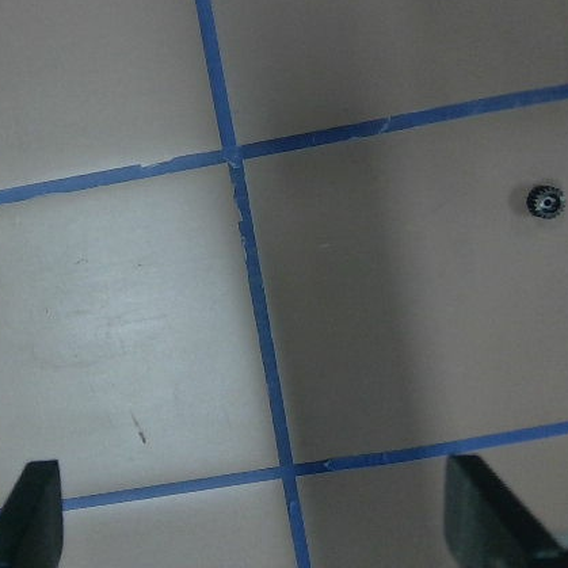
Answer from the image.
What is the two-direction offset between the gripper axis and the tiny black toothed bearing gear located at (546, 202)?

Right 8.6 inches / up 2.2 inches

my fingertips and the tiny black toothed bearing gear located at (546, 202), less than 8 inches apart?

Nope

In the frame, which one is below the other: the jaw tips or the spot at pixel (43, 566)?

The spot at pixel (43, 566)

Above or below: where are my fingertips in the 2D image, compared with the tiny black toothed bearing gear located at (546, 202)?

Below

